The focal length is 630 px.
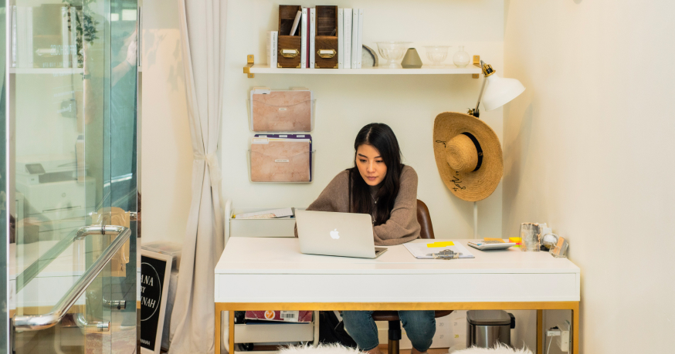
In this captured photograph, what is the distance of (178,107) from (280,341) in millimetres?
1344

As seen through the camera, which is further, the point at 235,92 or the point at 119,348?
the point at 235,92

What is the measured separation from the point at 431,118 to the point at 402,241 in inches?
38.6

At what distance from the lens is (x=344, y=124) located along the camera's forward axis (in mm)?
3301

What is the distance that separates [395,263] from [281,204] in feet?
4.11

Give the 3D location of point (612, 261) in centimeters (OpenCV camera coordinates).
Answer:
(86, 27, 196)

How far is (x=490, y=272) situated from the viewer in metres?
2.09

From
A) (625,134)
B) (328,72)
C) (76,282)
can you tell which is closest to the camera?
(76,282)

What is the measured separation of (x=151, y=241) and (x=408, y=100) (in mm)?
1576

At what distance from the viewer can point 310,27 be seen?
302 cm

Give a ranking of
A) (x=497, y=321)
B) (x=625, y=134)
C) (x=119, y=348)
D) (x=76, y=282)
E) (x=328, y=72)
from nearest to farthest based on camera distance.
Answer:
1. (x=76, y=282)
2. (x=119, y=348)
3. (x=625, y=134)
4. (x=497, y=321)
5. (x=328, y=72)

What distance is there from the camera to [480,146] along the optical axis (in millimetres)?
2909

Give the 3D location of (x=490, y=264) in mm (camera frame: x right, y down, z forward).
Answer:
(522, 300, 2132)

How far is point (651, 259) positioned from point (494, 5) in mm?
1888

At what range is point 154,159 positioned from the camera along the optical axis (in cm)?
336

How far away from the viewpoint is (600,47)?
2.06m

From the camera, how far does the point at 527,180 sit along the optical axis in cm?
282

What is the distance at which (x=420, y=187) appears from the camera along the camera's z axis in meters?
3.36

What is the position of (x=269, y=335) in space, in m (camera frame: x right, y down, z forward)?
(-0.32, 0.76, 2.95)

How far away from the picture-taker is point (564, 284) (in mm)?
2128

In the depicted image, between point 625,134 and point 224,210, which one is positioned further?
point 224,210

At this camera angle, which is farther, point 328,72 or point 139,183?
point 328,72

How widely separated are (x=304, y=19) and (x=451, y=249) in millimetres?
1368
